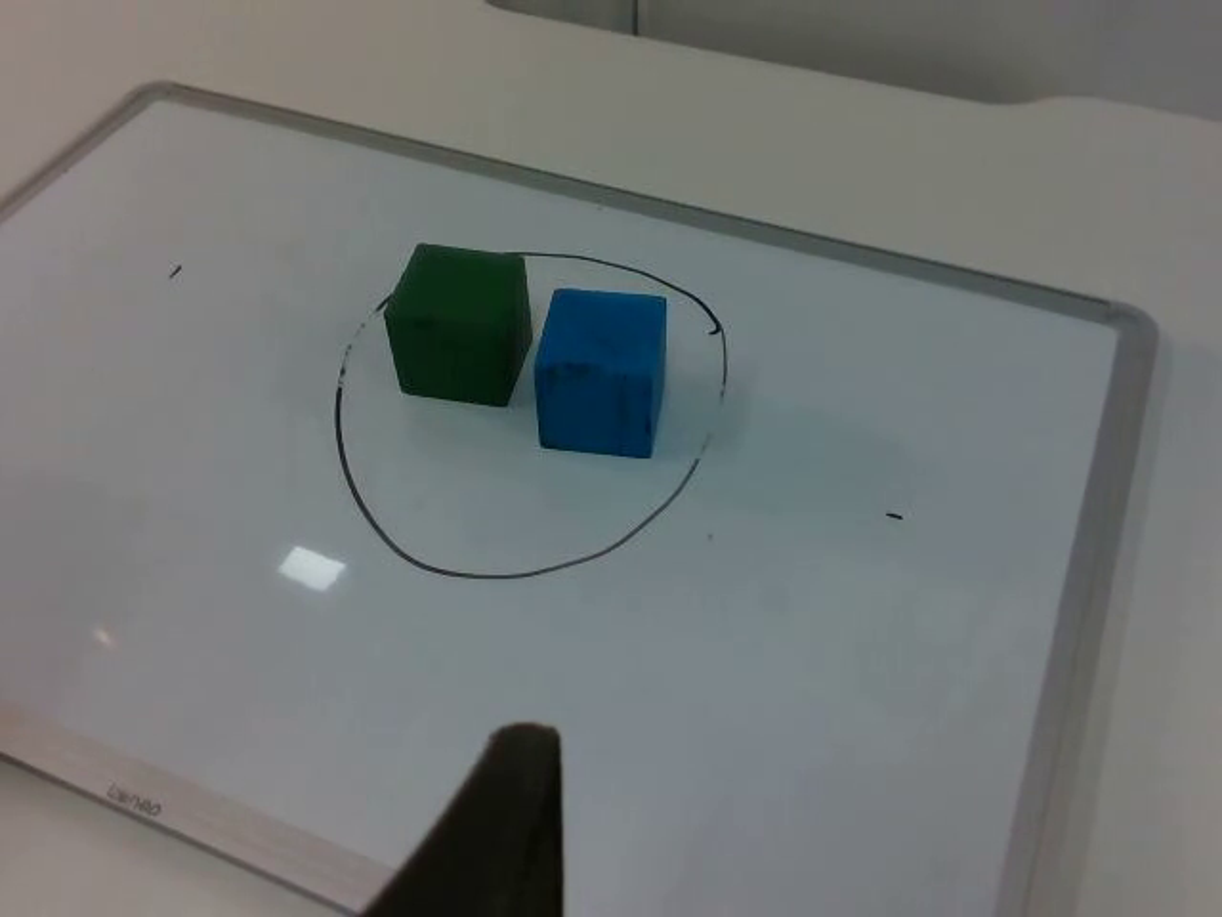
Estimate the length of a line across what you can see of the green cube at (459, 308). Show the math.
Actual size ≈ 6.5 cm
Opposite edges: (448, 397), (467, 252)
Size in the image = √((467 − 448)² + (397 − 252)²) = 146 px
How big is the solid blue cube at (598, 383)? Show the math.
Actual size ≈ 6.7 cm
Opposite edges: (593, 452), (605, 293)
Size in the image = √((605 − 593)² + (452 − 293)²) = 159 px
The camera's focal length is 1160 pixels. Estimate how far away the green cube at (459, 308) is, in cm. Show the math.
Distance from the camera = focal length × actual size / size in the image = 1160 × 6.5 / 146 = 51.6 cm
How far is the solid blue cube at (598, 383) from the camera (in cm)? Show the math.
Distance from the camera = focal length × actual size / size in the image = 1160 × 6.7 / 159 = 48.9 cm
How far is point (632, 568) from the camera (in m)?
0.465
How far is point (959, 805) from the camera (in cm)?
39.6
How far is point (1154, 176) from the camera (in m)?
0.635
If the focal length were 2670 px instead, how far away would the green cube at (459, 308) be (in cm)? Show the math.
Distance from the camera = focal length × actual size / size in the image = 2670 × 6.5 / 146 = 118.9 cm
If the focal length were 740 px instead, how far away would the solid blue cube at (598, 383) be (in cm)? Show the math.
Distance from the camera = focal length × actual size / size in the image = 740 × 6.7 / 159 = 31.2 cm
